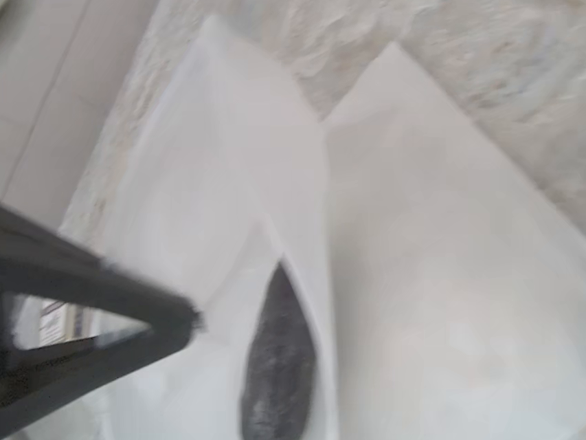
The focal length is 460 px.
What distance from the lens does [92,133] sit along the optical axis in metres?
0.688

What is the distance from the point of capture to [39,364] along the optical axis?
17.2 centimetres

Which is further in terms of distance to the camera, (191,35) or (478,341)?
(191,35)

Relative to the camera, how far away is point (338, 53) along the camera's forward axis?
382 mm

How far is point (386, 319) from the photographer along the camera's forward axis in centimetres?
28.3

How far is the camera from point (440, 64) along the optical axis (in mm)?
313

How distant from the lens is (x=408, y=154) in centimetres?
30.8

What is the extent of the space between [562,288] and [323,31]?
0.923 feet

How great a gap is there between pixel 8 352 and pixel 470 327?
209 mm

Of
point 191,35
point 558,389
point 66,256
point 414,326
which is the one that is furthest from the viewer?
point 191,35

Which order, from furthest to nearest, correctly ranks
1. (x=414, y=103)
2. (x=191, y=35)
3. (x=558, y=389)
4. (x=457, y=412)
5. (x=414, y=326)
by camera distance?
(x=191, y=35)
(x=414, y=103)
(x=414, y=326)
(x=457, y=412)
(x=558, y=389)

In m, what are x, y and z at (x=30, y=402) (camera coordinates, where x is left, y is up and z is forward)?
(0.086, -0.057, 0.167)

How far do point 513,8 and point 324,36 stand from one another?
6.40 inches

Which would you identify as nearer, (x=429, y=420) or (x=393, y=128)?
(x=429, y=420)

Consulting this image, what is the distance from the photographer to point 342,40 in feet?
1.258

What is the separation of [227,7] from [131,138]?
176 millimetres

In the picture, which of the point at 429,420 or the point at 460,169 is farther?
the point at 460,169

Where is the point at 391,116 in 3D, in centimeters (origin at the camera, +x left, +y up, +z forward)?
(-7.2, 6.9, 32.7)

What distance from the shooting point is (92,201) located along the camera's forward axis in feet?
1.913

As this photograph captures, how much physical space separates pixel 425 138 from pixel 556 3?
0.109 metres

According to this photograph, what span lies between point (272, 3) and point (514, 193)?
0.316m

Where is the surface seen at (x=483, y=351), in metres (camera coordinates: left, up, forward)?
(-0.104, -0.067, 0.238)

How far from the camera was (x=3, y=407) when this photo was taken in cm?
16.3
